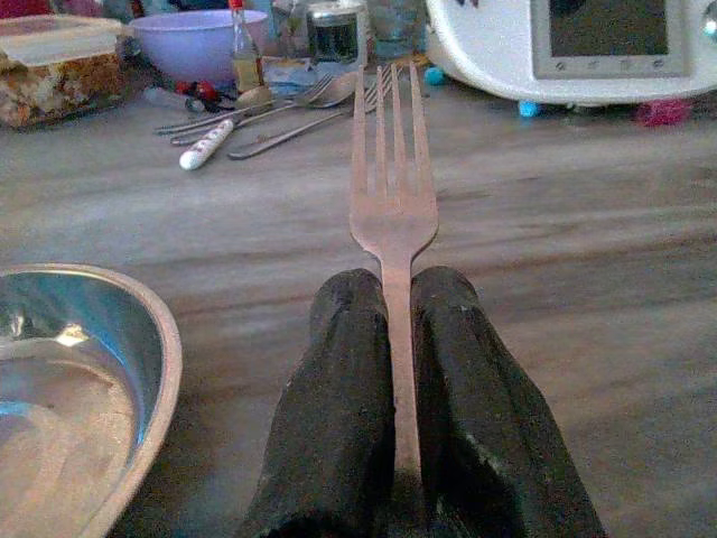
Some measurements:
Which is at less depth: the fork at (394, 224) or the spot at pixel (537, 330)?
the fork at (394, 224)
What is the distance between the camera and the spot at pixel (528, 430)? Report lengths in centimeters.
approx. 6.1 cm
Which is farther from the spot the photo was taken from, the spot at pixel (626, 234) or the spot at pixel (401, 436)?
the spot at pixel (626, 234)
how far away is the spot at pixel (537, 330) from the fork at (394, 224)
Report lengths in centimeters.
approx. 7.9 cm
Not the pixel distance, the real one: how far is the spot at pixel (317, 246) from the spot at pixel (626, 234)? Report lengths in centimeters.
approx. 14.8 cm
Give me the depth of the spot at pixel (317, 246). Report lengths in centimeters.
approx. 21.9 cm
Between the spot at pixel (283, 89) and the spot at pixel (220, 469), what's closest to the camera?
the spot at pixel (220, 469)
